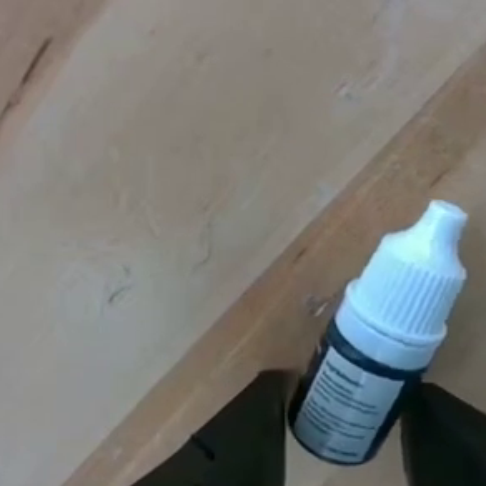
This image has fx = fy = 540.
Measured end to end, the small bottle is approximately 5 cm.
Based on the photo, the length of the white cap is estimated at 2 cm.
